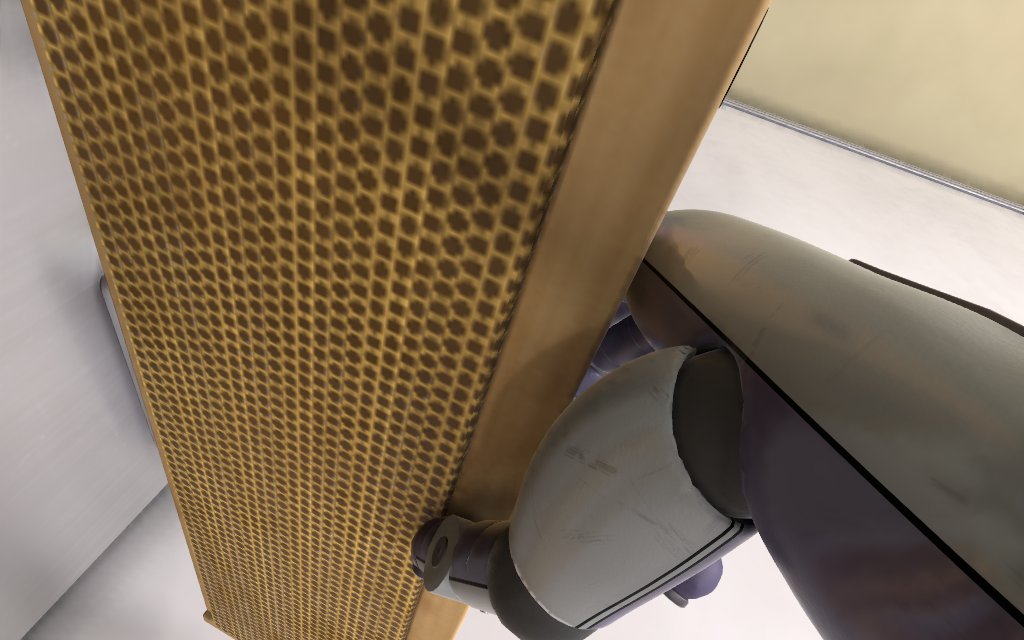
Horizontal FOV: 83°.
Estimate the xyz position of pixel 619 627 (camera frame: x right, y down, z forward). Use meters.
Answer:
(0.096, 0.274, 0.517)

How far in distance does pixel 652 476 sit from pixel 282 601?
0.25m

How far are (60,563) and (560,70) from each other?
509 millimetres

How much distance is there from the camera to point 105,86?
0.12 meters

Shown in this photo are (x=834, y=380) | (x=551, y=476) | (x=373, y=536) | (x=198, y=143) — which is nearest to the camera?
(x=834, y=380)

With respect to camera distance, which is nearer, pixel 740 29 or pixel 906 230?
pixel 740 29

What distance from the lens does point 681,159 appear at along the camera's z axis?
0.274ft

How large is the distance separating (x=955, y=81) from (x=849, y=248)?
2.221ft

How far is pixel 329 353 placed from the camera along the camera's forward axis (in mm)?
142

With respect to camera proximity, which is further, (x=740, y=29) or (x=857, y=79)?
(x=857, y=79)

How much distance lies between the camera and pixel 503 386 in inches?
4.97

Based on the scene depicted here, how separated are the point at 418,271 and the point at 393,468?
7.0 centimetres

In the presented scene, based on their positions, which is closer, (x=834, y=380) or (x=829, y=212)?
(x=834, y=380)

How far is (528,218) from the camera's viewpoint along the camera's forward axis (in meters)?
0.10

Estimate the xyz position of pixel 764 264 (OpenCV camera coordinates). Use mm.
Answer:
(38, -8, 88)

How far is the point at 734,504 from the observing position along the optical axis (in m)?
0.08

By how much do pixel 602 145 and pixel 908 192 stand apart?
5.393 feet

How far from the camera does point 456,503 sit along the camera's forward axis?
0.530 feet

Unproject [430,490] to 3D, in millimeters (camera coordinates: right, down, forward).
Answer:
(-22, 47, 160)

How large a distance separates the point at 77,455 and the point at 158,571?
13.9cm

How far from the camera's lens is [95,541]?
1.441 feet

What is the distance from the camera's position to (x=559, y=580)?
0.312 feet

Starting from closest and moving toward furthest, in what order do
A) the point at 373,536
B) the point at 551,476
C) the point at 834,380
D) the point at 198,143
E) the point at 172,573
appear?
1. the point at 834,380
2. the point at 551,476
3. the point at 198,143
4. the point at 373,536
5. the point at 172,573
